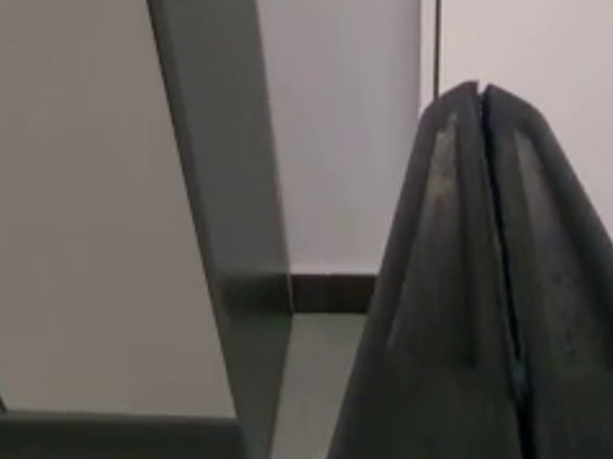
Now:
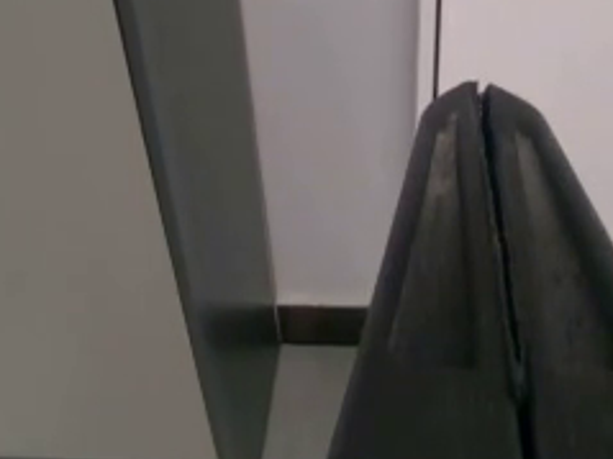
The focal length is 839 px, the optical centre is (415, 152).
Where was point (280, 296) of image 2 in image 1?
[294, 265]
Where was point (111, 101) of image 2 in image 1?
[136, 59]
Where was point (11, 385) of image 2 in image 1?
[41, 339]
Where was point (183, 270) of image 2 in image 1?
[203, 224]
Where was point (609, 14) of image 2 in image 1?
out of view
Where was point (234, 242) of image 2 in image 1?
[249, 205]
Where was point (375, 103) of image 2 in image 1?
[382, 74]
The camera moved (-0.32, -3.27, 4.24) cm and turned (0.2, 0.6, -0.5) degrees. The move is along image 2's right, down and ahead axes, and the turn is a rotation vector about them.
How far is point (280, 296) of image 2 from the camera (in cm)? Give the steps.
In image 1: (294, 265)
Lens distortion: small
With the camera's turn undone = (294, 265) rotated by (-0.2, -0.6, 0.5) degrees = (284, 267)
Parallax in y = 267 - 296 = -29 px
Pixels from centre = 267 - 152 = 115 px
Depth = (focal length * move down - pixels from centre * move ahead) / parallax = (839 * (-3.27) - 115 * 4.24) / (-29) = (-2743.53 - 487.6) / (-29) = -3231.13 / (-29) = 111.4 cm
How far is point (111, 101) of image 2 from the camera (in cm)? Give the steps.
In image 1: (136, 59)
Lens distortion: small
With the camera's turn undone = (136, 59) rotated by (-0.2, -0.6, 0.5) degrees = (127, 59)
Parallax in y = 59 - 101 = -42 px
Pixels from centre = 59 - 152 = -93 px
Depth = (focal length * move down - pixels from centre * move ahead) / parallax = (839 * (-3.27) - (-93) * 4.24) / (-42) = (-2743.53 - (-394.32)) / (-42) = -2349.21 / (-42) = 55.9 cm
